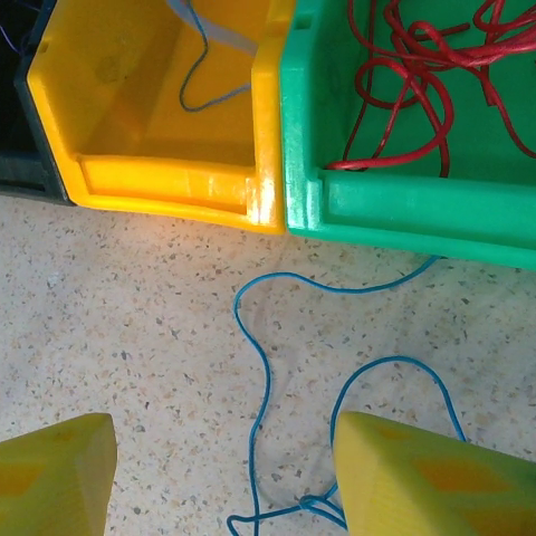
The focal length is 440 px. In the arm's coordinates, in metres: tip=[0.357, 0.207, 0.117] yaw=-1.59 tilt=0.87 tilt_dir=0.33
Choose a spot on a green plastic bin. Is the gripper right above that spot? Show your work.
Green plastic bin: pixel (501, 211)
Where the gripper would land: (316, 430)
Error right in the image ≈ 0.074 m
Error up in the image ≈ 0.066 m
Image right, in the arm's axes = (cos(yaw), sin(yaw)) = (cos(-1.59), sin(-1.59)) = (-0.019, -1.000)
Image up, in the arm's axes = (-sin(yaw), cos(yaw)) = (1.000, -0.019)
Move = error right · image right + error up · image up = 0.074 · (-0.019, -1.000) + 0.066 · (1.000, -0.019) = (0.065, -0.075) m
New position = tip + move = (0.357, 0.207) + (0.065, -0.075) = (0.422, 0.132) m
Distance to move = √(0.065² + (-0.075)²) = 0.099 m
Lined up (within 0.02 m)? 0.099 ≥ 0.02, so no
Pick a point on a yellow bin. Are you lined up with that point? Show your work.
Yellow bin: pixel (112, 61)
Where the gripper would land: (316, 430)
Error right in the image ≈ -0.083 m
Error up in the image ≈ 0.182 m
Image right, in the arm's axes = (cos(yaw), sin(yaw)) = (cos(-1.59), sin(-1.59)) = (-0.019, -1.000)
Image up, in the arm's axes = (-sin(yaw), cos(yaw)) = (1.000, -0.019)
Move = error right · image right + error up · image up = -0.083 · (-0.019, -1.000) + 0.182 · (1.000, -0.019) = (0.184, 0.080) m
New position = tip + move = (0.357, 0.207) + (0.184, 0.080) = (0.541, 0.287) m
Distance to move = √(0.184² + 0.080²) = 0.201 m
Lined up (within 0.02 m)? 0.201 ≥ 0.02, so no
